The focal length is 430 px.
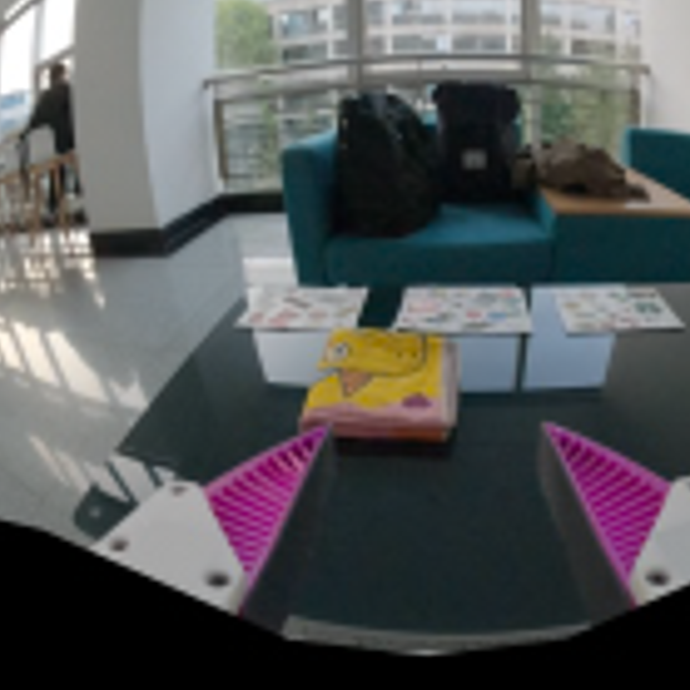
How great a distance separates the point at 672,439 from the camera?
374 millimetres

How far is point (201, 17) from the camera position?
2397 millimetres

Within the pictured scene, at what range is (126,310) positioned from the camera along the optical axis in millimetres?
1943

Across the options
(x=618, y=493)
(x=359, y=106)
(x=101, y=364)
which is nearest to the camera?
(x=618, y=493)

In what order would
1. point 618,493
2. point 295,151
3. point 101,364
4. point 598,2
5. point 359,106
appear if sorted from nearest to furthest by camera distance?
1. point 618,493
2. point 359,106
3. point 295,151
4. point 101,364
5. point 598,2

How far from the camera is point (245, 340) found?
26.95 inches

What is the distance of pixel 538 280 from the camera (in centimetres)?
102.9

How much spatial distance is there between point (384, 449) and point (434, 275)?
71.7cm

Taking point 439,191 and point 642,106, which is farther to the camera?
point 642,106

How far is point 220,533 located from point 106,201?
3152 millimetres

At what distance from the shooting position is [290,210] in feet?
3.640

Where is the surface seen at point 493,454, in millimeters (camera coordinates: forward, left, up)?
(427, -149, -119)

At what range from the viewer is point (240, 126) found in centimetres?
298.5

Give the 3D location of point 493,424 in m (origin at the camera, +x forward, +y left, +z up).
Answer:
(0.462, -0.161, -0.093)

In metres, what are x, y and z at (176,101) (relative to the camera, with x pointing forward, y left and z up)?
(2.469, 1.239, 1.555)

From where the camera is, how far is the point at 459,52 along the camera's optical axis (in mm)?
2406

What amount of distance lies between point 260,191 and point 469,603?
3212mm

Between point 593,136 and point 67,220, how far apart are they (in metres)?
4.319

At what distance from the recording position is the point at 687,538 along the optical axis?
0.218 feet

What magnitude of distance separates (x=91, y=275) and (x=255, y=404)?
246.5 cm

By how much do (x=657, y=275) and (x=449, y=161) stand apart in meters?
0.768

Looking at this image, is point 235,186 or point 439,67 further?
point 235,186

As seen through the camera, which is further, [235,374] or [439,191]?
[439,191]
